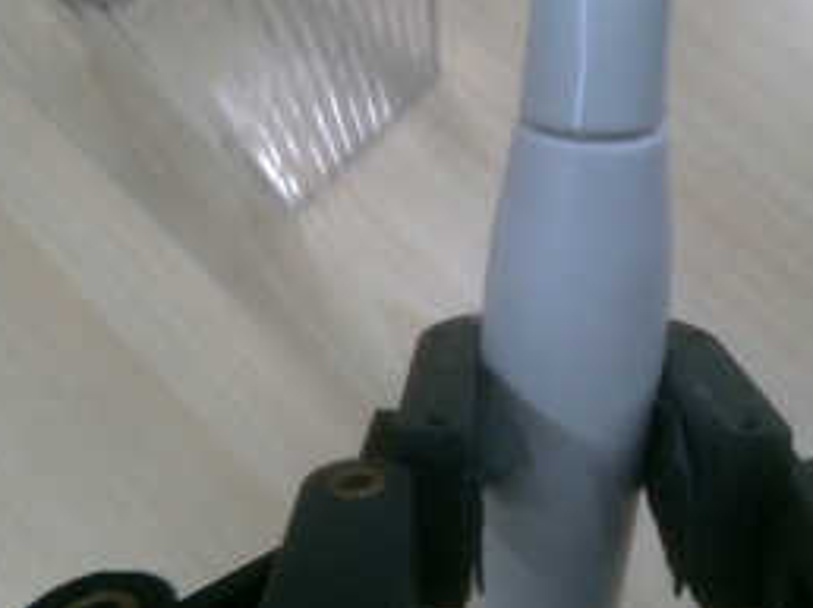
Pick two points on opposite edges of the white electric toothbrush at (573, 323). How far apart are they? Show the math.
Physical size ≈ 2.3 cm
Opposite edges: (483, 323), (666, 325)
Apparent size = √((666 − 483)² + (325 − 323)²) = 183 px
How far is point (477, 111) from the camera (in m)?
0.236
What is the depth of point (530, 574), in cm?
9.6
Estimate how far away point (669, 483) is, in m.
0.084
